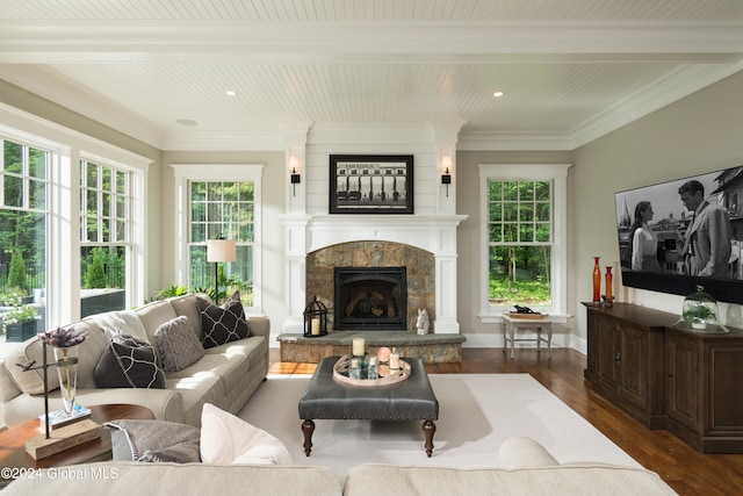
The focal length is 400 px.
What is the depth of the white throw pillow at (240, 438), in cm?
118.8
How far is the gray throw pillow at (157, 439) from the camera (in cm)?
117.0
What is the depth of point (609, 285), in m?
4.36
